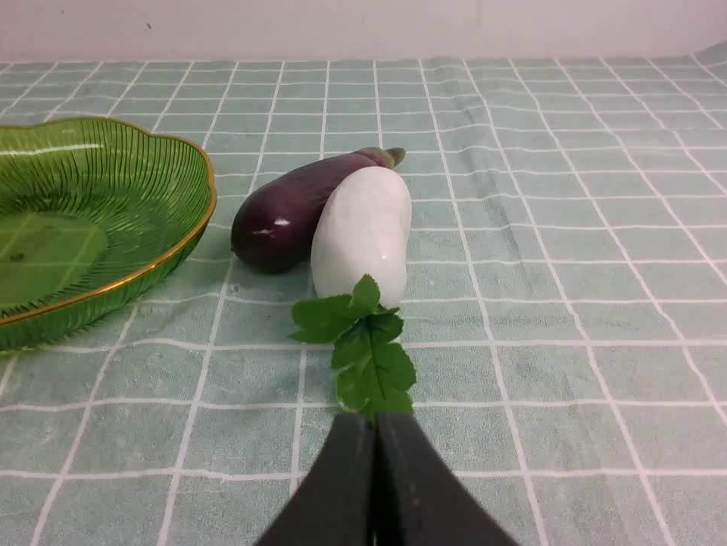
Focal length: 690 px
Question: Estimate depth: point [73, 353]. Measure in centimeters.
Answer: Roughly 34.7 cm from the viewpoint.

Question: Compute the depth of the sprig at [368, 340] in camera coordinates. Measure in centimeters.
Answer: That's 31.7 cm.

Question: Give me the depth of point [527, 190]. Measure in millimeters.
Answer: I'd say 490 mm.

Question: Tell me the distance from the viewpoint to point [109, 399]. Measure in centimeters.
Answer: 32.1 cm.

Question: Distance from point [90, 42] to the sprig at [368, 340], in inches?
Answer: It's about 22.8 in.

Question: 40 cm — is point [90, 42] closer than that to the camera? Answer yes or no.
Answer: no

